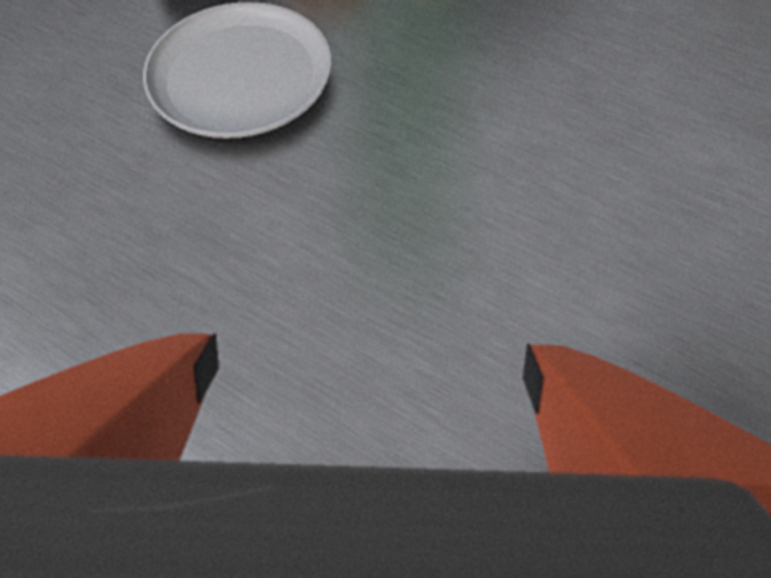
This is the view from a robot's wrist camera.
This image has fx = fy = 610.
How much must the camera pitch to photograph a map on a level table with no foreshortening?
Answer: Approx. 28 degrees.
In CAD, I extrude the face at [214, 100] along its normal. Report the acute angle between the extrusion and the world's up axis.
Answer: Approx. 0 degrees.
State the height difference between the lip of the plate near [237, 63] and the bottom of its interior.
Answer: Approx. 10 millimetres.
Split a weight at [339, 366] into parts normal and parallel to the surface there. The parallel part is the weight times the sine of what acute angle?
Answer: Approx. 0 degrees.
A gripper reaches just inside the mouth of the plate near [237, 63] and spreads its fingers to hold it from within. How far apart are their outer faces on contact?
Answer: Approx. 126 millimetres.
